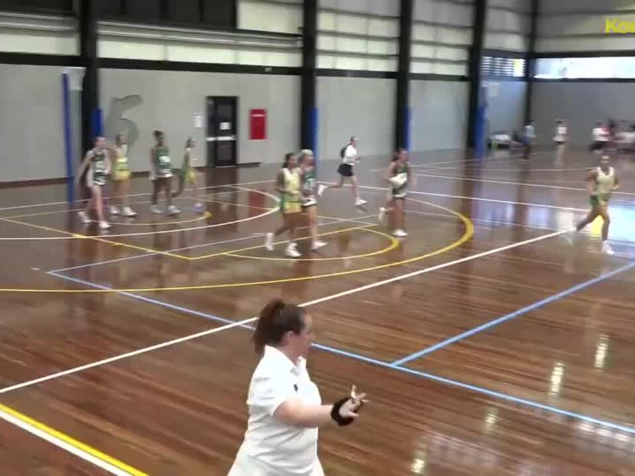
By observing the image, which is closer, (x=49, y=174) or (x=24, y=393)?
(x=24, y=393)

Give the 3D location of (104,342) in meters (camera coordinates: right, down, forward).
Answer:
(-2.27, 1.11, 8.43)

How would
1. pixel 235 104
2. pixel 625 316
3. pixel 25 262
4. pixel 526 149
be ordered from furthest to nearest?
pixel 526 149, pixel 235 104, pixel 25 262, pixel 625 316

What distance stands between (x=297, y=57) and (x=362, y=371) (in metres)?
23.4

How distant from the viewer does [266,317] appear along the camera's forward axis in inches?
138

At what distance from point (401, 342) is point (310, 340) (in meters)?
5.20

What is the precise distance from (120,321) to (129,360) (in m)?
1.39

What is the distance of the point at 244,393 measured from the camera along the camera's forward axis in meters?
7.13

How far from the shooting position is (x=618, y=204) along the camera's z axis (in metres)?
19.6

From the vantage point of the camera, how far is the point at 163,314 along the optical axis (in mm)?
9525

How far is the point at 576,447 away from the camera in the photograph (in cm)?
608

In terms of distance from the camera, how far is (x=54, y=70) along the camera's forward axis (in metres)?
22.4

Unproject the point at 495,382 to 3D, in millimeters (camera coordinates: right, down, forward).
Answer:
(1672, 1361, 7428)

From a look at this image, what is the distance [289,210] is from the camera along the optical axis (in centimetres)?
1274

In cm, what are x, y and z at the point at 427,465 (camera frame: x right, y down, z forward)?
(80, 166, 575)

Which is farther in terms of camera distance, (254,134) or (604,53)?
(604,53)

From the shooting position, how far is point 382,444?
6.11 meters

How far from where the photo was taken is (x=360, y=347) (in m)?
8.42

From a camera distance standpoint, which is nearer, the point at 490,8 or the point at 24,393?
the point at 24,393

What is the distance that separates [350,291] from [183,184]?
8.11 m

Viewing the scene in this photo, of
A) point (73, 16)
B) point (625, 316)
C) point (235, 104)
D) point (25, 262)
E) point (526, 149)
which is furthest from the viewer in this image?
point (526, 149)

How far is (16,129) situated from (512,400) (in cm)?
1844

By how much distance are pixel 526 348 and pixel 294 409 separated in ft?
18.5
